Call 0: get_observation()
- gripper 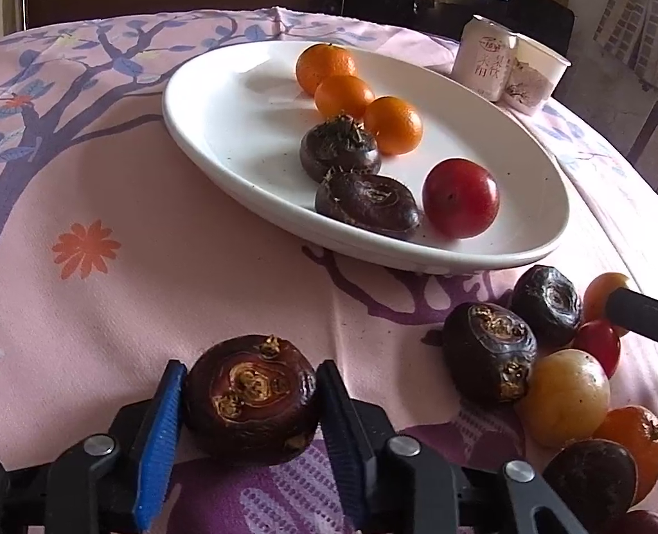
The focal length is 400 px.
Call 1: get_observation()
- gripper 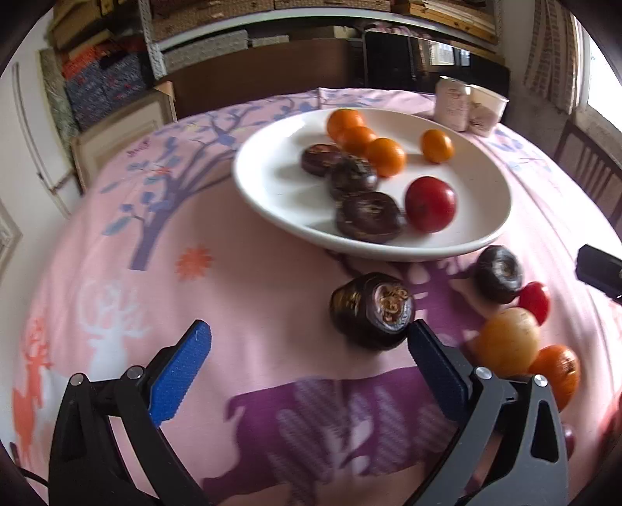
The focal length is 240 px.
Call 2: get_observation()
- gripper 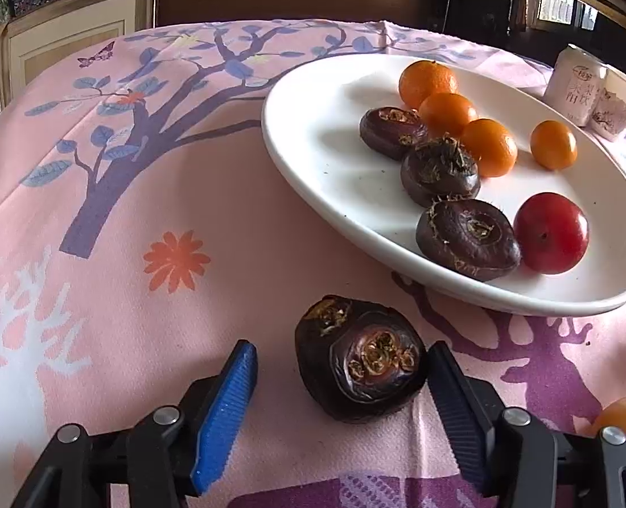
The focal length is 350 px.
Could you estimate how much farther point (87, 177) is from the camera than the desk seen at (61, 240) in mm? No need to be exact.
32 millimetres
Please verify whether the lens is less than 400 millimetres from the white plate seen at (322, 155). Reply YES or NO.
YES
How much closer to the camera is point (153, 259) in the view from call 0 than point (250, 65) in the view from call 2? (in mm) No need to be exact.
153 millimetres
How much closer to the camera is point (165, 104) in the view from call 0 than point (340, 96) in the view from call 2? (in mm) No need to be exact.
60 millimetres
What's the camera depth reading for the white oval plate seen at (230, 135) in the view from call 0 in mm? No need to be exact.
215 millimetres
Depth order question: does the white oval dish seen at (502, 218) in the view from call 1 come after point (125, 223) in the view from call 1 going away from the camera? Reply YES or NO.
NO
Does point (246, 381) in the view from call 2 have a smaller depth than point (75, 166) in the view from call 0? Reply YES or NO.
YES
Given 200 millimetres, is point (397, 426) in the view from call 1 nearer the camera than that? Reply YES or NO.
YES
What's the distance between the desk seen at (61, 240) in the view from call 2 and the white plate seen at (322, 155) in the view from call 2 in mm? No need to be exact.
154 millimetres
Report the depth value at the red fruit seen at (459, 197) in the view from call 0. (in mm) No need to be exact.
173 millimetres
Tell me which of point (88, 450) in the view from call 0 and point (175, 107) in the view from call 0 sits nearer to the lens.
point (88, 450) in the view from call 0
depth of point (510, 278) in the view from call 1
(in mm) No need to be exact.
113 millimetres
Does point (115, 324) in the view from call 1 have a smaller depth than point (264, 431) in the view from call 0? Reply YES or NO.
NO
